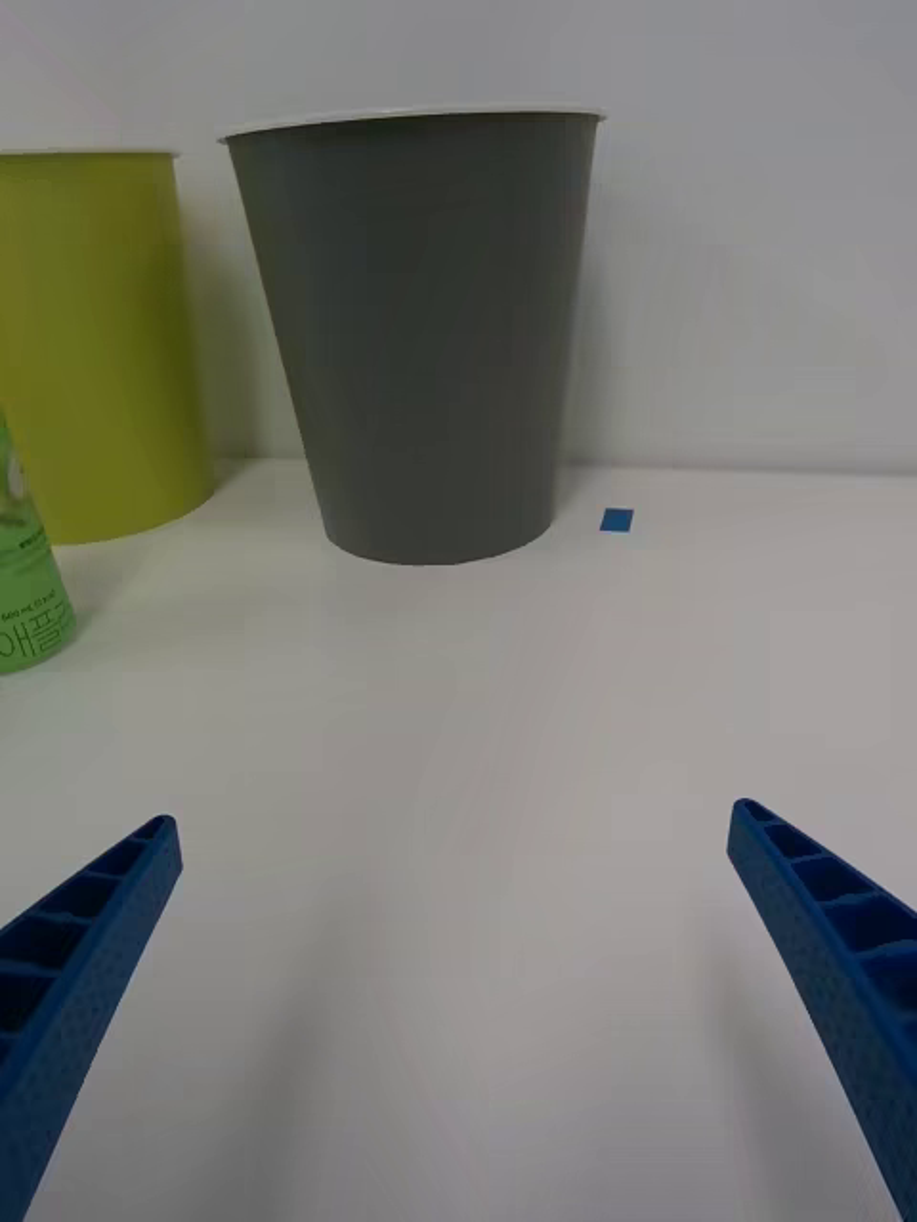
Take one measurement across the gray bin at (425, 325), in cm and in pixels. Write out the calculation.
True size: about 23.1 cm
Opposite edges: (411, 112), (426, 564)
Size in the image = sqrt((426 - 411)^2 + (564 - 112)^2) = 452 px
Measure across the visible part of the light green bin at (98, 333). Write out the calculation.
True size: about 22.7 cm
Opposite edges: (69, 154), (119, 534)
Size in the image = sqrt((119 - 69)^2 + (534 - 154)^2) = 383 px
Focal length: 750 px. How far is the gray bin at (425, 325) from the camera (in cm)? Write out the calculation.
Depth = focal length * true size / size in the image = 750 * 23.1 / 452 = 38.3 cm
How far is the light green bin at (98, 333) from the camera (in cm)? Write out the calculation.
Depth = focal length * true size / size in the image = 750 * 22.7 / 383 = 44.5 cm
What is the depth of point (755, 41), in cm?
43.7
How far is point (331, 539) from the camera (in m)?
0.495
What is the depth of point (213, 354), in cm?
61.6
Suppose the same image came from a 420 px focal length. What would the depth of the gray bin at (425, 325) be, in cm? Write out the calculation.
Depth = focal length * true size / size in the image = 420 * 23.1 / 452 = 21.5 cm
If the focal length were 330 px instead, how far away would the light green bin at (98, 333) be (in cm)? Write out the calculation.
Depth = focal length * true size / size in the image = 330 * 22.7 / 383 = 19.6 cm
